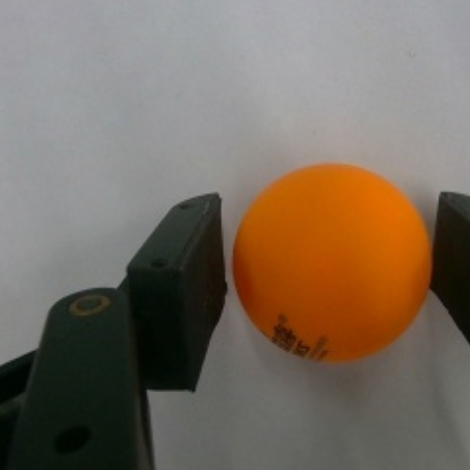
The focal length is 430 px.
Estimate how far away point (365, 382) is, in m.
0.108
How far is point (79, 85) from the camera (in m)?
0.112
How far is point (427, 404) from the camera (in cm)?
10.7
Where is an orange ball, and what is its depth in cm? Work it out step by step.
Location: (331, 259)
Endpoints: (331, 165), (331, 361)
Size in pixels = 361 − 165 = 196 px
Physical size ≈ 3.6 cm
Depth = focal length × physical size ÷ size in pixels = 430 × 3.6 ÷ 196 = 7.9 cm
